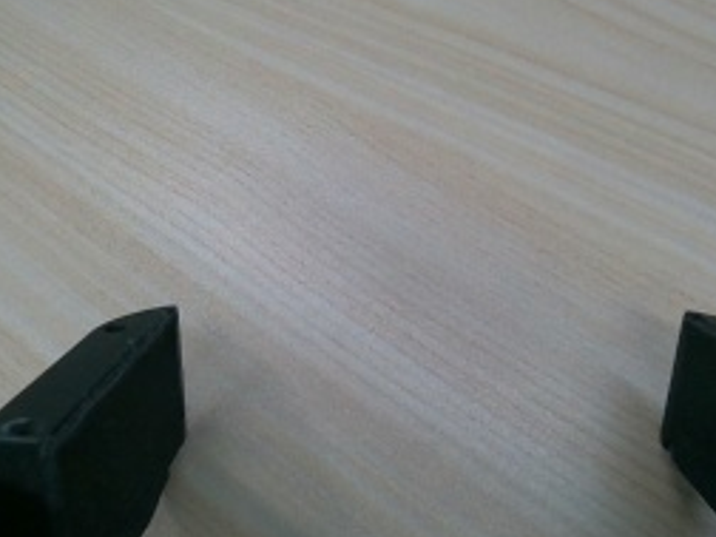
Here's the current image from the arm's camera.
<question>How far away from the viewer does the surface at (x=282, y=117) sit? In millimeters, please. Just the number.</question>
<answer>140</answer>
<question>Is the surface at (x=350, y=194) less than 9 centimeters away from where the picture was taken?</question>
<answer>no</answer>
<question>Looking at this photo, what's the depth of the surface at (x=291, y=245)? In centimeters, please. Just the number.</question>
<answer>12.3</answer>
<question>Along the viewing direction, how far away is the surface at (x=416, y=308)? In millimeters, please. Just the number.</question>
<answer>115</answer>
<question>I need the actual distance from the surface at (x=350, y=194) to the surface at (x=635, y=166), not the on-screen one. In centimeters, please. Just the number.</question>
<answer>6.1</answer>
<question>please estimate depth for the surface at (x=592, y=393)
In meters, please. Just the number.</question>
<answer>0.107</answer>
